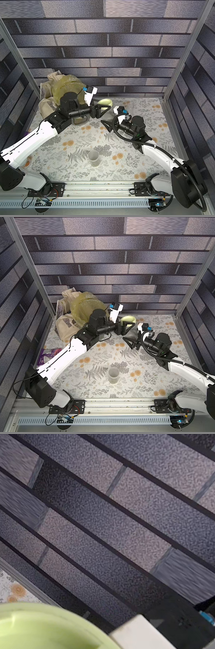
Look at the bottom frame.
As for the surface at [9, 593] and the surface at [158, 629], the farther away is the surface at [9, 593].
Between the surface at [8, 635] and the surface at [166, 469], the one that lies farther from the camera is the surface at [166, 469].
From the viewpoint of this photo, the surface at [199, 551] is 64 centimeters away.
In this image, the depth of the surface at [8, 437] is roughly 65 centimeters.
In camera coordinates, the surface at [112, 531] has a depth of 67 centimeters.
